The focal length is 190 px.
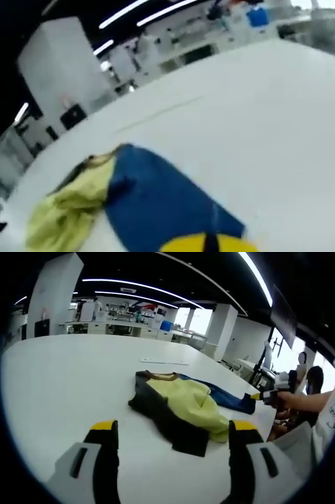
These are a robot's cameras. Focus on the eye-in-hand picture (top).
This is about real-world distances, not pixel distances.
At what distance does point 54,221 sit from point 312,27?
2.853m

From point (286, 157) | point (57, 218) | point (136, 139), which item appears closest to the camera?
point (286, 157)

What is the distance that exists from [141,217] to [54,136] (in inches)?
146.27

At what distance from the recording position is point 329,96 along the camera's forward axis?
8.77 inches

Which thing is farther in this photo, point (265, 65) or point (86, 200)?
point (265, 65)

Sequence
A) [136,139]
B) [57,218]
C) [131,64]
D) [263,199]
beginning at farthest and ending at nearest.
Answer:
1. [131,64]
2. [136,139]
3. [57,218]
4. [263,199]

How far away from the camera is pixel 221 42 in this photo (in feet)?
6.832

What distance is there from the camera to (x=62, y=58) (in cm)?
254.3

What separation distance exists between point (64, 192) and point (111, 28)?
20.784 feet

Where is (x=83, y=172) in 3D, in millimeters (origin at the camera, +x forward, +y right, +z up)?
(455, -234, -115)

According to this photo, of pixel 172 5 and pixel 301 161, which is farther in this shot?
pixel 172 5

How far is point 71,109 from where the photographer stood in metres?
2.589

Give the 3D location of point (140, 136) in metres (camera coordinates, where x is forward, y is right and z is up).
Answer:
(0.451, -0.067, -0.024)

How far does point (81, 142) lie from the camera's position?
0.766 meters

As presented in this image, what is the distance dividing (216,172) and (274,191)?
8.1 cm

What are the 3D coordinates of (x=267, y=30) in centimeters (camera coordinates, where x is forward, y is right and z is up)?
(183.5, 115.4, 124.6)

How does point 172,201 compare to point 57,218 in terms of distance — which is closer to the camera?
point 172,201

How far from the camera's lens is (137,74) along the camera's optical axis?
8.098ft

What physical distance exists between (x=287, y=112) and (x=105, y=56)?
6.354 metres

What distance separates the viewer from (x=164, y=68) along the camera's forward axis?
252.2 centimetres

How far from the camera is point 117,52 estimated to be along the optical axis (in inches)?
95.88

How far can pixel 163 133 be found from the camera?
396 mm

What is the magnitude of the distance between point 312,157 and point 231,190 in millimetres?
103
